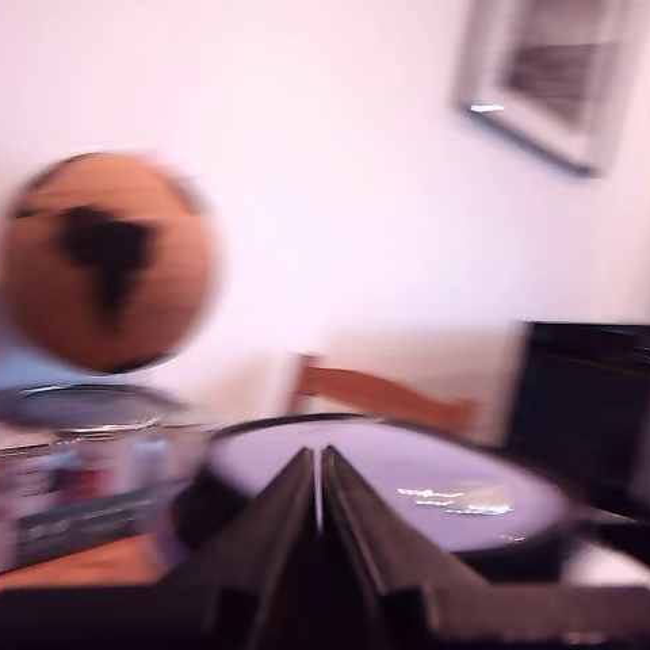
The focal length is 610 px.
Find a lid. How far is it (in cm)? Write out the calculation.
Location: (99, 406)
Opposite edges: (16, 409), (168, 409)
Span in the image = 168 - 16 = 152 px
True span ≈ 15.0 cm
Distance = focal length * true span / span in the image = 610 * 15.0 / 152 = 60.2 cm
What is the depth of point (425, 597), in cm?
5.6
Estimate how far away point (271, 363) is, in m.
1.046
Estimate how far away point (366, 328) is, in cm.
121.3
